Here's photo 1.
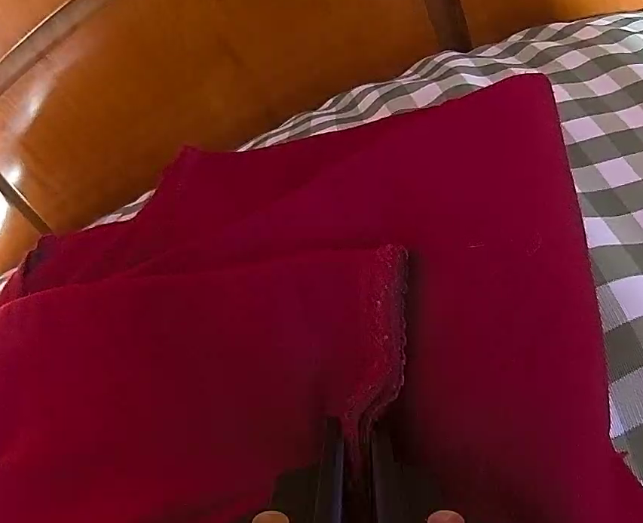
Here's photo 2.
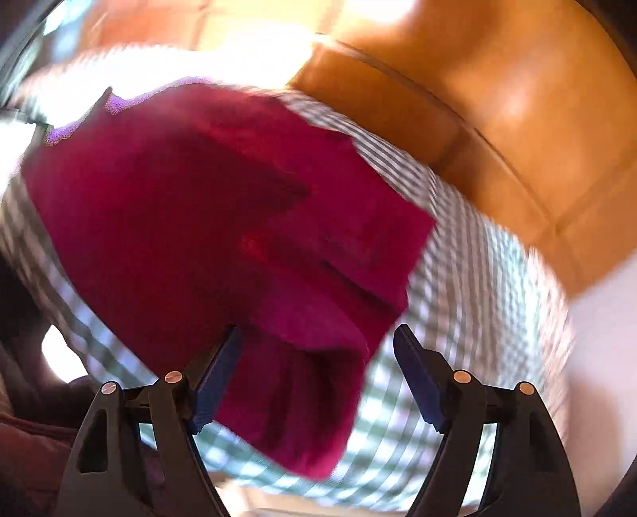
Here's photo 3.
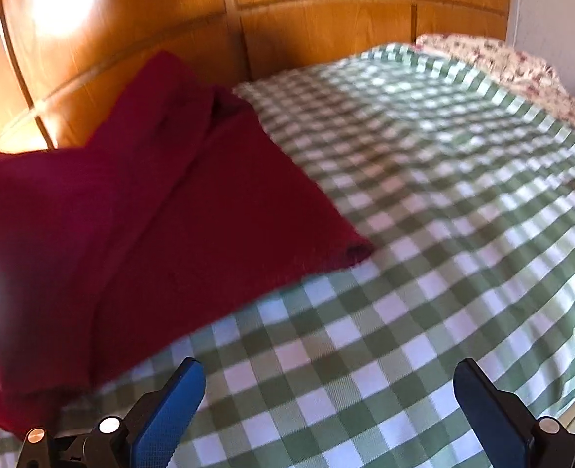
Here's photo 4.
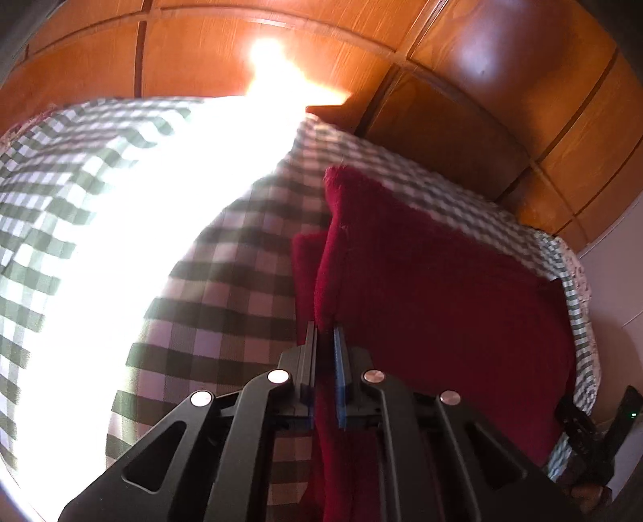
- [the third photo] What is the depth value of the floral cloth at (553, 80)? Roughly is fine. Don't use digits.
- four hundred forty-seven millimetres
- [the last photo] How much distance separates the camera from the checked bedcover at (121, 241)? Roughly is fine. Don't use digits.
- one hundred thirty-one millimetres
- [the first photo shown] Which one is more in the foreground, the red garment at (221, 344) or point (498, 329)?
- point (498, 329)
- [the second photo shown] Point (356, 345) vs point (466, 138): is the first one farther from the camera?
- no
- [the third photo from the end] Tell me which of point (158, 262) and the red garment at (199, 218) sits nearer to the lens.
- point (158, 262)
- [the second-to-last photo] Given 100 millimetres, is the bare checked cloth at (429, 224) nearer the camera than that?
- no
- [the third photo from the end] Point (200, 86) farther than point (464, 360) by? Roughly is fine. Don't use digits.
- forty-eight millimetres
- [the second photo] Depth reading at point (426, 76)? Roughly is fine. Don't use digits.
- three hundred eighty-two millimetres
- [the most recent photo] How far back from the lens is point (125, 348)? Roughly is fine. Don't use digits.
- one hundred two millimetres
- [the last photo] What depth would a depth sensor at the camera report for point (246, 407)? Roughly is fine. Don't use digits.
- sixty-one millimetres
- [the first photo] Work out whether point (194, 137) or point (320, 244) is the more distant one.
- point (194, 137)
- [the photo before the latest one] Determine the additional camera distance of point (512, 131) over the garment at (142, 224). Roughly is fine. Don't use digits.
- seventy-six millimetres
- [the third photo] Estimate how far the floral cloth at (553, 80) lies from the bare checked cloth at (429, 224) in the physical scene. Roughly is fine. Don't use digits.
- six hundred seventy-nine millimetres
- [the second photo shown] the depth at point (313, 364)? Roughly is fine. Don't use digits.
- one hundred sixty-nine millimetres
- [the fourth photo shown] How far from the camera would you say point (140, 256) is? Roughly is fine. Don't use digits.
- one hundred thirty-two millimetres
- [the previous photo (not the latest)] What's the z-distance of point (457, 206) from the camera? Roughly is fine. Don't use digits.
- two hundred fourteen millimetres
